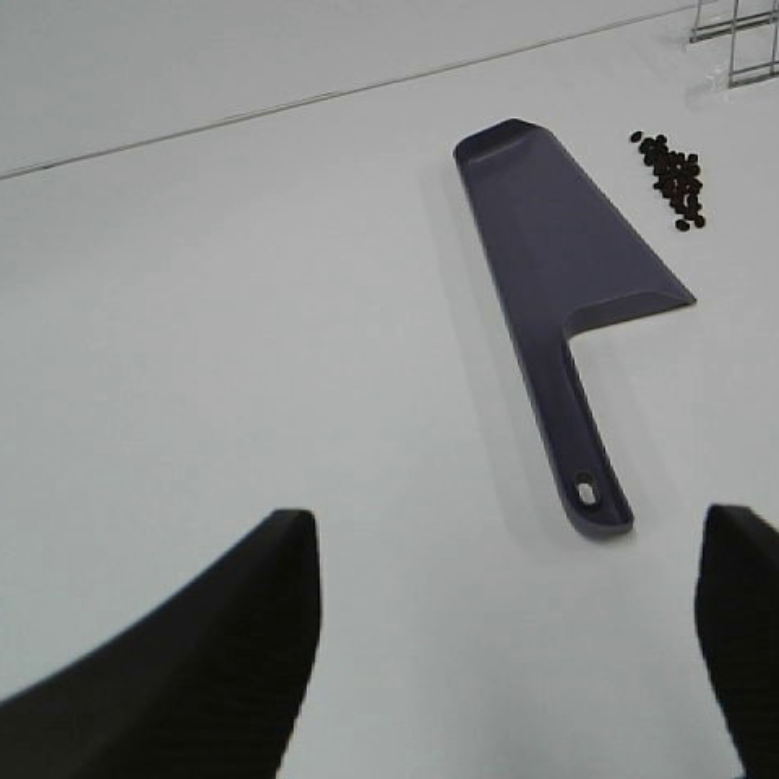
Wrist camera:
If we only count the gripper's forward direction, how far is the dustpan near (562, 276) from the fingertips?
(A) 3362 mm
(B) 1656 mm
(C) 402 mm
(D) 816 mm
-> (C) 402 mm
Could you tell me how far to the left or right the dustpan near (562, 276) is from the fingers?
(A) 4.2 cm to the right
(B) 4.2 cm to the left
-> (A) 4.2 cm to the right
